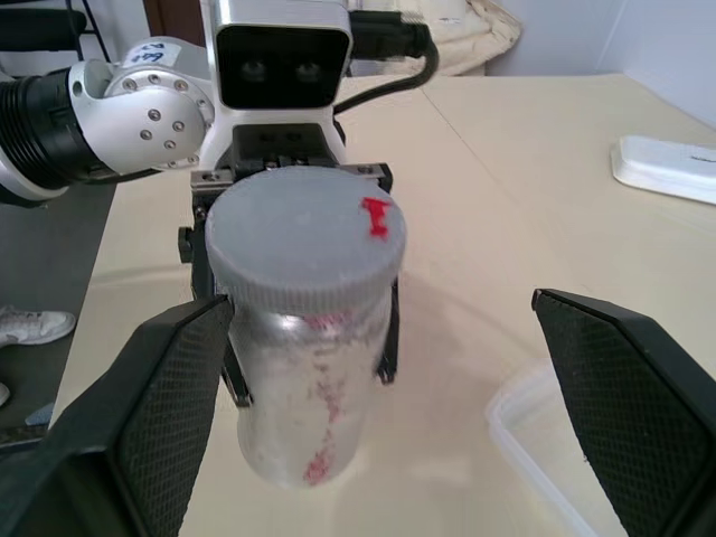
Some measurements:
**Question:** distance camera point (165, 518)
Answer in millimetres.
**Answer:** About 66 millimetres from the camera.

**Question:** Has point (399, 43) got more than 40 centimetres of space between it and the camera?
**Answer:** no

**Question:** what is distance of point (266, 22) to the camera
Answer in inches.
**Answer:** 5.1 inches or so.

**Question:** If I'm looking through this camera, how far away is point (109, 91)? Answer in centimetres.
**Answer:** It's about 20.0 centimetres away.

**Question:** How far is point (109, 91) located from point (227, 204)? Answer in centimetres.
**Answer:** Roughly 13.5 centimetres.

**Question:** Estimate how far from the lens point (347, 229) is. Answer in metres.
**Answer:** About 0.106 metres from the camera.

